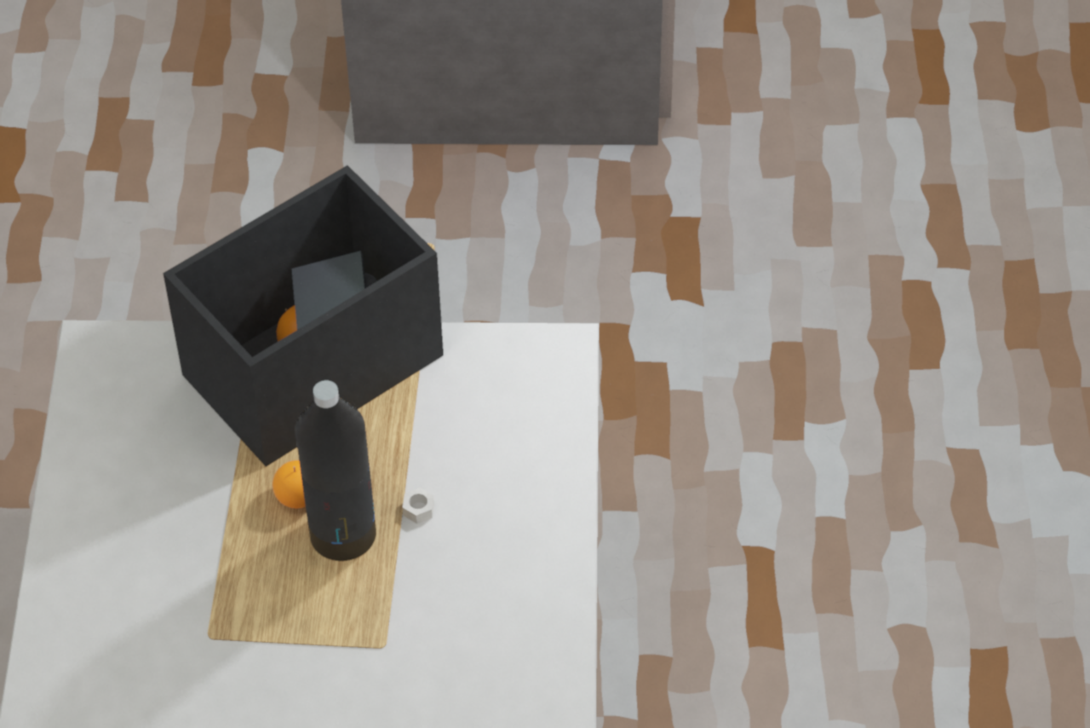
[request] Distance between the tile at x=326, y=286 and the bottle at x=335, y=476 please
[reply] 1.2 feet.
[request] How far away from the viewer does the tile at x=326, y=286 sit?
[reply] 12.2 feet.
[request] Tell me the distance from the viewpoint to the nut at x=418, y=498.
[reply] 12.0 feet.
